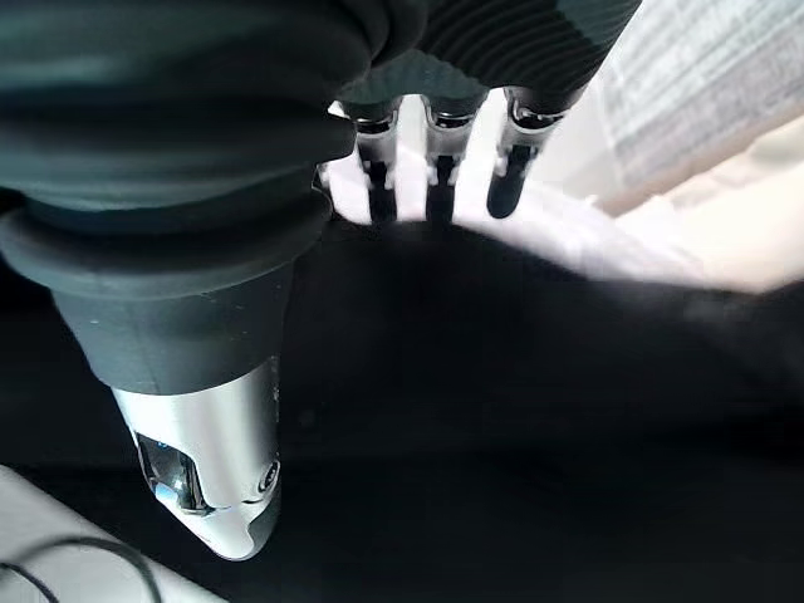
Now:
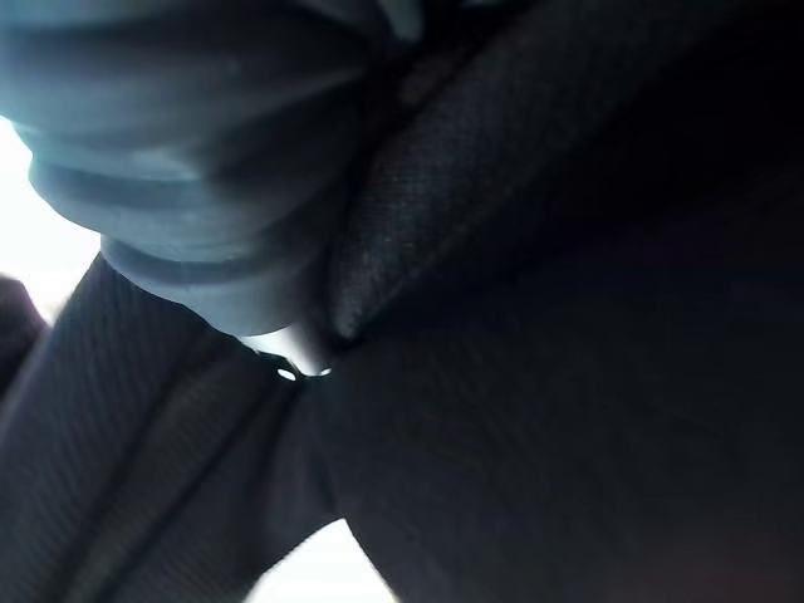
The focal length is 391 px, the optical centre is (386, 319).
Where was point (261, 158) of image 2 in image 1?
moved
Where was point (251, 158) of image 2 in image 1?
moved
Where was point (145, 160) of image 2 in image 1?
moved
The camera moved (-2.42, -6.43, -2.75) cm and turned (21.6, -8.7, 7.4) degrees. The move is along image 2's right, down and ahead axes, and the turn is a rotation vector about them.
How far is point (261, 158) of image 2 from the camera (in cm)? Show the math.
Match in image 1: it moved, so can't triangulate
Depth by eye ≈ 5.0 cm
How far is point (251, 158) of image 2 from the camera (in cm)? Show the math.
Match in image 1: it moved, so can't triangulate
Depth by eye ≈ 4.8 cm
